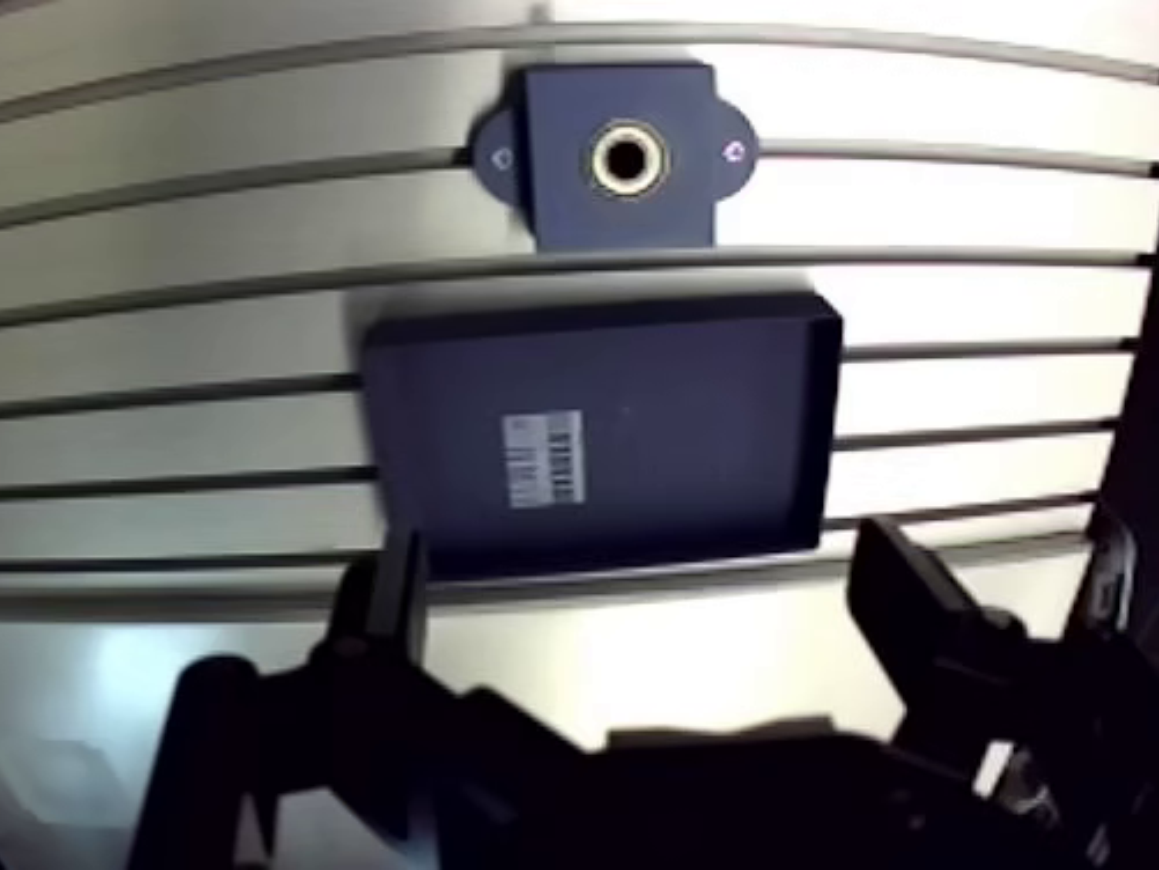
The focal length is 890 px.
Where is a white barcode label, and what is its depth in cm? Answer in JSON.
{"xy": [542, 459], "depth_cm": 42.1}
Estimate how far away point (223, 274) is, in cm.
38.0
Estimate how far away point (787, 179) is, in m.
0.359
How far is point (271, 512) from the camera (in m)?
0.444
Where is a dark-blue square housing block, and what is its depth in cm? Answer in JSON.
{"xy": [554, 204], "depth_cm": 34.2}
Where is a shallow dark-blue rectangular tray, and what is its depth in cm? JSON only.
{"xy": [725, 440], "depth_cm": 41.7}
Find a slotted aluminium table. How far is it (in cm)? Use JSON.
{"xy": [89, 301], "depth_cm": 39.2}
